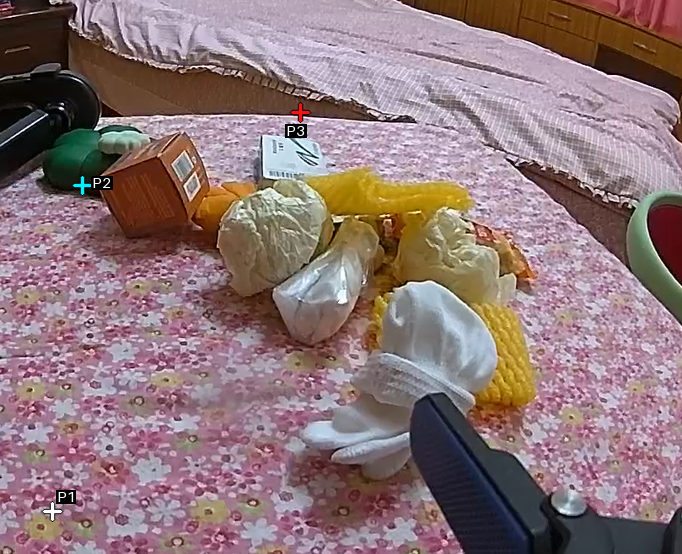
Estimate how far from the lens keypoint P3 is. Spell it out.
One hundred eight centimetres
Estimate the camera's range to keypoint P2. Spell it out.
Thirty-three centimetres
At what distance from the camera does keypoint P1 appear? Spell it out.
Fifteen centimetres
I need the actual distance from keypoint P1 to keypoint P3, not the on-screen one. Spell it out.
One hundred three centimetres
